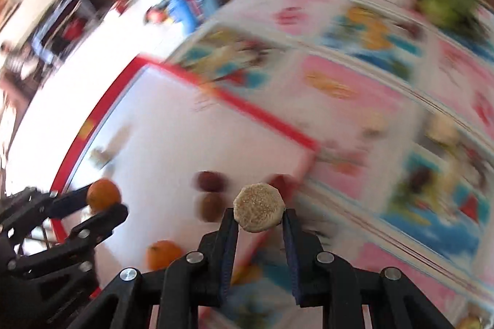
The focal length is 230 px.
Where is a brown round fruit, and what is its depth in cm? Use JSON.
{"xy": [212, 205], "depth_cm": 17.7}
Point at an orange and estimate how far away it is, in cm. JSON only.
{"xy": [103, 193], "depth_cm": 14.1}
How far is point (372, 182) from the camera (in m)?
0.179
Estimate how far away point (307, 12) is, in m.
0.269
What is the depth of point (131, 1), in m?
2.246
